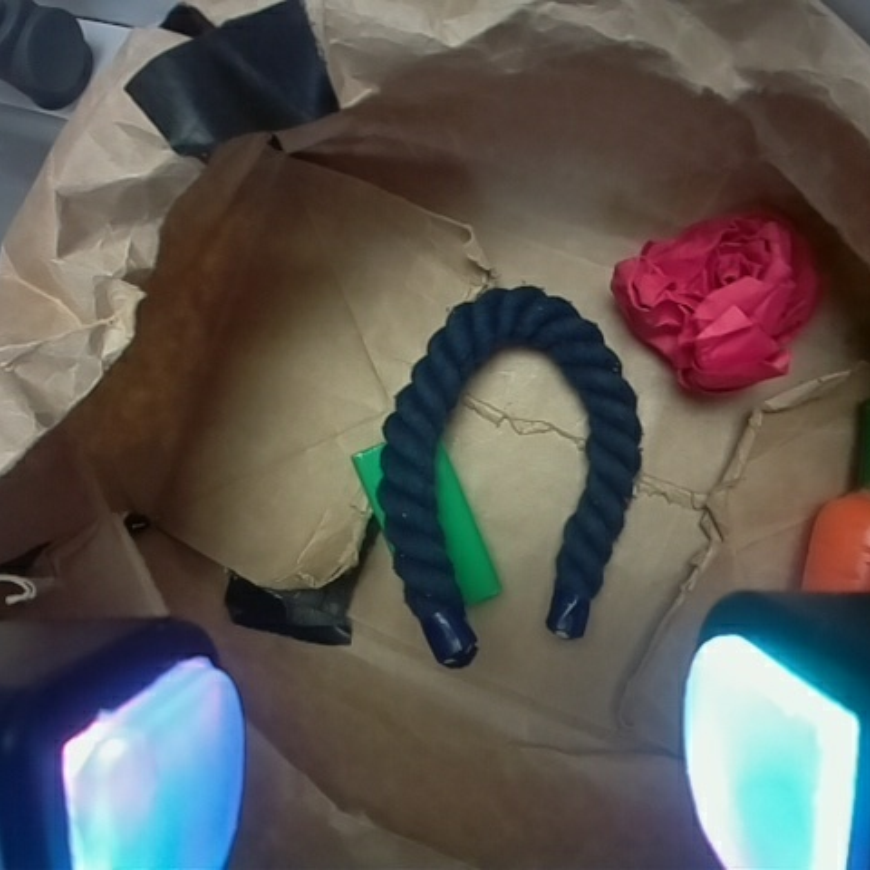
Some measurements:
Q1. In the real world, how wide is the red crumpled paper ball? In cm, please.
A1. A gripper closing on the red crumpled paper ball needs an opening of about 5.8 cm.

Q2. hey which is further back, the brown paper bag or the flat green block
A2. Between the flat green block and the brown paper bag, the one that lies farther from the camera is the flat green block.

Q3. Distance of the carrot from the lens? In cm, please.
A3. The picture puts the carrot at a depth of 17.9 cm.

